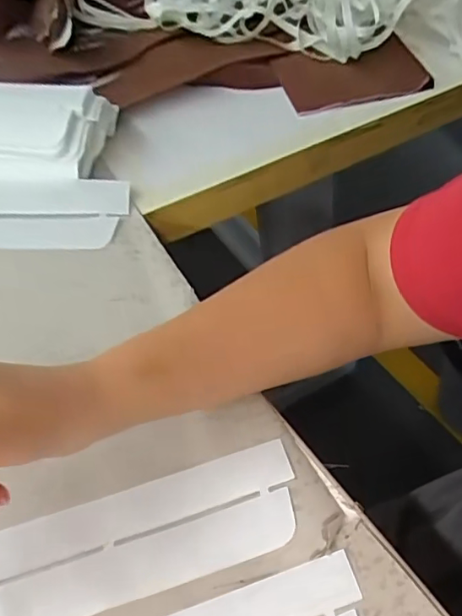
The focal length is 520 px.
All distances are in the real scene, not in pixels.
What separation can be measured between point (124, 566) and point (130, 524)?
2.6cm

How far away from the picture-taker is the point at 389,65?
64.3cm

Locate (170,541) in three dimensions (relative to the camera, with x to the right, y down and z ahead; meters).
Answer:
(-0.038, 0.138, 0.294)

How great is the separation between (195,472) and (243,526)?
0.048 m

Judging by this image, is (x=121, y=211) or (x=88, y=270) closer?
(x=88, y=270)

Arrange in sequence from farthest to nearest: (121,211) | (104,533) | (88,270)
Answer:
1. (121,211)
2. (88,270)
3. (104,533)

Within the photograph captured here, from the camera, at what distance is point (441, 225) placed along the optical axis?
0.289 m

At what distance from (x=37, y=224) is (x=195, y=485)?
0.959 feet

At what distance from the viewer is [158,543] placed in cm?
29.4

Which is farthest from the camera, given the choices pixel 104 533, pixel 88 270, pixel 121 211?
pixel 121 211

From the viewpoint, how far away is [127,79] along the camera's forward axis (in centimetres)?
62.4

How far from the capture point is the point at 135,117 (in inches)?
23.46

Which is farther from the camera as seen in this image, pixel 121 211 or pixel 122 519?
pixel 121 211

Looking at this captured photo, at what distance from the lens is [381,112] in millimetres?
569

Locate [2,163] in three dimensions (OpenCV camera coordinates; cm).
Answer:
(-17.7, -9.9, 53.7)

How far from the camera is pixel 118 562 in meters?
0.290

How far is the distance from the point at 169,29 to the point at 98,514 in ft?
1.674

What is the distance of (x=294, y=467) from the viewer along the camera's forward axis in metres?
0.313

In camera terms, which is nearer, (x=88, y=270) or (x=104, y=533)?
(x=104, y=533)

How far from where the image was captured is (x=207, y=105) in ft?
1.982

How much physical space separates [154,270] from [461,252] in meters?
0.248

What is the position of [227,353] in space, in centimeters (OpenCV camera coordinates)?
(-0.1, 3.2, 33.2)

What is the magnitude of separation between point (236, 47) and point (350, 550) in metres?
0.531
